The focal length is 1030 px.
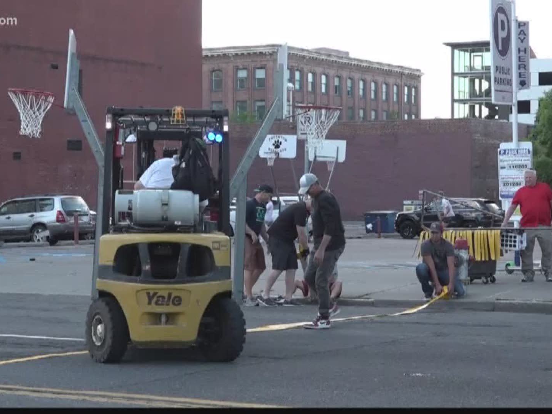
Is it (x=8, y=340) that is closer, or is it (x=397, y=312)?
(x=8, y=340)

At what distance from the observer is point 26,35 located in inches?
1816

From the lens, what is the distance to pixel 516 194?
18.1 metres

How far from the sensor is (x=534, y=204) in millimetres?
17670

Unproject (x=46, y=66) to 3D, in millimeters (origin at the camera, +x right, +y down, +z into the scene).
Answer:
(-10421, -6368, 46976)

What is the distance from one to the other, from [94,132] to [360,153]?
60036 millimetres

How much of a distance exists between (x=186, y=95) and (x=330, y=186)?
63.5 feet

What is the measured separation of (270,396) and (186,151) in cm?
302

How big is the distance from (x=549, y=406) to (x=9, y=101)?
41326 mm

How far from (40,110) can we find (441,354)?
3688 centimetres

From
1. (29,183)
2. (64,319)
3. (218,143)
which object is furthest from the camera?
(29,183)

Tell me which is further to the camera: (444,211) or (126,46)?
(126,46)

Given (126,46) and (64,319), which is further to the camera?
(126,46)

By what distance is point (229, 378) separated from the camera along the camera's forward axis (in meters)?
8.95

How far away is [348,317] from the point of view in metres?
14.6

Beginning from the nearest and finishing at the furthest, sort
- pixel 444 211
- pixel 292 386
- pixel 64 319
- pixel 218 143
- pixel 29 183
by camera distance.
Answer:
pixel 292 386, pixel 218 143, pixel 64 319, pixel 444 211, pixel 29 183

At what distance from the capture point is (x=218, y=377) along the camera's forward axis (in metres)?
9.01

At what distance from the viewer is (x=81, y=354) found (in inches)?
418

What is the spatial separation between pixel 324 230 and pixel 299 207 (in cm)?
282

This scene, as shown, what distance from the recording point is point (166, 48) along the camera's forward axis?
5222cm

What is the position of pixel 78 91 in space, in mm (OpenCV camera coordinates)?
(-2075, -1212, 10827)

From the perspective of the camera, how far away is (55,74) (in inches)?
1869

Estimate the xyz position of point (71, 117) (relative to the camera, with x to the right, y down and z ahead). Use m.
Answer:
(-9.58, -4.19, 48.51)
